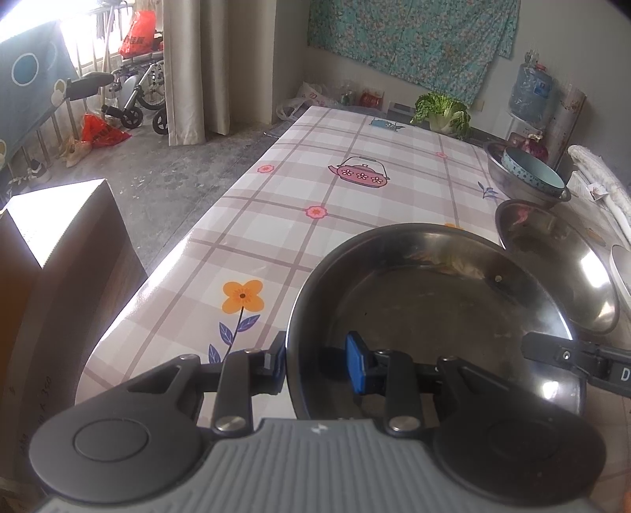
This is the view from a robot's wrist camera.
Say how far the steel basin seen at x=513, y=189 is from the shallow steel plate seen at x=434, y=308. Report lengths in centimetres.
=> That's roughly 29.8 centimeters.
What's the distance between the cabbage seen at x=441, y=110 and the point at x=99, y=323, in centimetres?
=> I get 90.3 centimeters.
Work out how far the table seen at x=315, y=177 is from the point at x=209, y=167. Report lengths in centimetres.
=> About 109.5 centimeters apart.
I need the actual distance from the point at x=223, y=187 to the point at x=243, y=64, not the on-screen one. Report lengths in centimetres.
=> 86.0 centimeters
